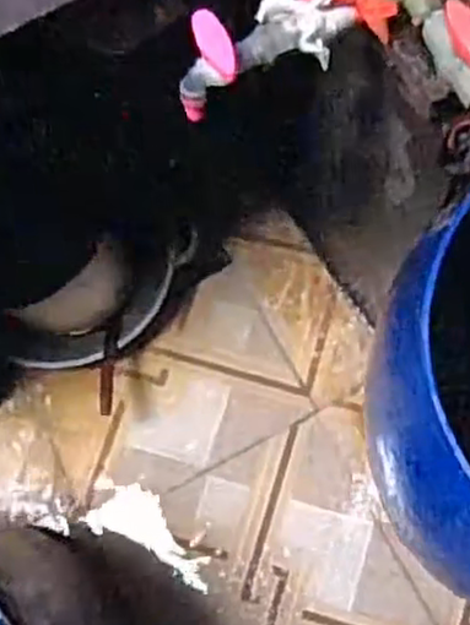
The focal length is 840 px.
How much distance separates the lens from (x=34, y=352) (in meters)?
1.353

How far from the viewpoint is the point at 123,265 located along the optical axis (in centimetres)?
134.9

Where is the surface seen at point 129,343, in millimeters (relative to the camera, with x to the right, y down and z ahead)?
(-169, 52, 1370)

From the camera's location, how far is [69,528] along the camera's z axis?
133.6cm

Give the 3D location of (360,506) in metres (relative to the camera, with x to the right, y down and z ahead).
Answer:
(0.197, 0.307, 1.297)

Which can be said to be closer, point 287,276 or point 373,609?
point 373,609

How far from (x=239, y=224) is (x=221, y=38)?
726 millimetres

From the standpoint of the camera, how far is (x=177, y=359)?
138.0 cm

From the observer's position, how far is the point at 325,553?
1282 mm

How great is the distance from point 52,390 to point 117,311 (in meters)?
0.163

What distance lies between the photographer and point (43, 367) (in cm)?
135.8

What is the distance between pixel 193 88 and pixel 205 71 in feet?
0.061

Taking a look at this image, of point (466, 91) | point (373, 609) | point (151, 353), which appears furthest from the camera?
point (151, 353)

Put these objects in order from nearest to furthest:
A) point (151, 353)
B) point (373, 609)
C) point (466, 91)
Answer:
point (466, 91), point (373, 609), point (151, 353)

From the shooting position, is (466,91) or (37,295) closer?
(466,91)

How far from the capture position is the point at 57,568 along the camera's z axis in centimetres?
125.0

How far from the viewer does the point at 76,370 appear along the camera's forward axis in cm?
136.4

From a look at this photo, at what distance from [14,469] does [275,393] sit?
0.430 m

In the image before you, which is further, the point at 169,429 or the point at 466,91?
the point at 169,429

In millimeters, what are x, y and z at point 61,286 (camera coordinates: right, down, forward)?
(-267, -40, 1334)

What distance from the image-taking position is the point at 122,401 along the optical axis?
1361 millimetres

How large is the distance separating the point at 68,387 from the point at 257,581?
0.430 meters

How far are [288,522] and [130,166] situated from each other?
605 mm
